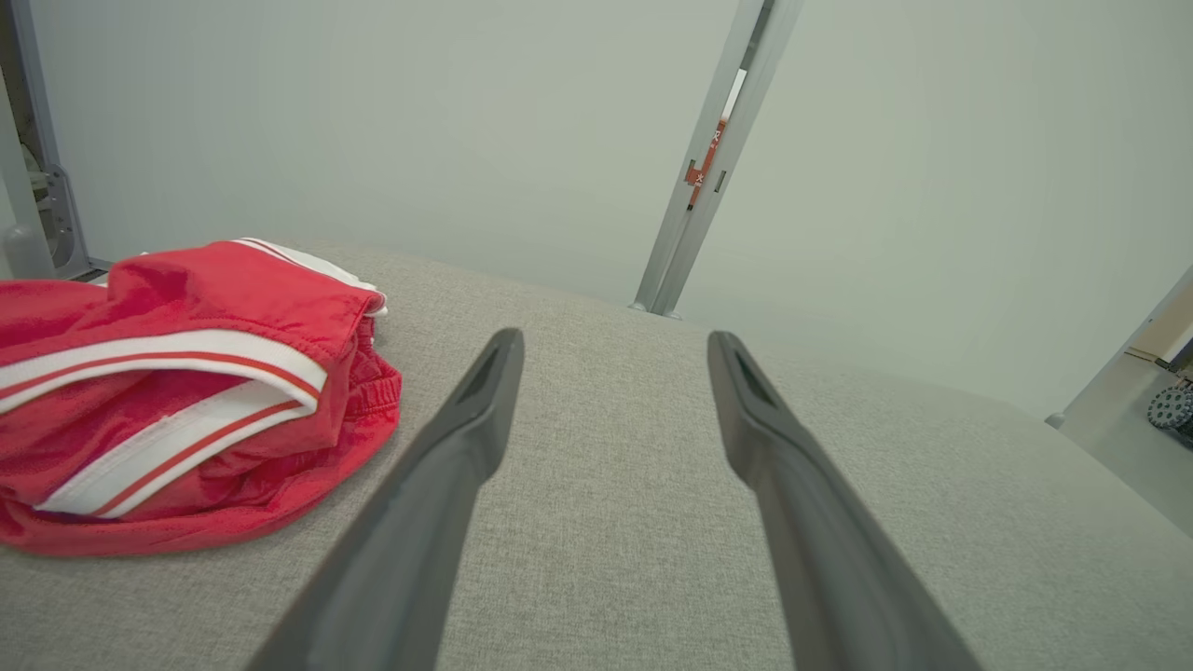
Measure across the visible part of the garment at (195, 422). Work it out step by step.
Actual size: about 12.8 cm
Opposite edges: (171, 251), (213, 546)
Size in the image = sqrt((213 - 171)^2 + (546 - 251)^2) = 298 px
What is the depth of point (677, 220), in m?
0.761
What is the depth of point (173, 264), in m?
0.185
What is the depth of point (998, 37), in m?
0.633
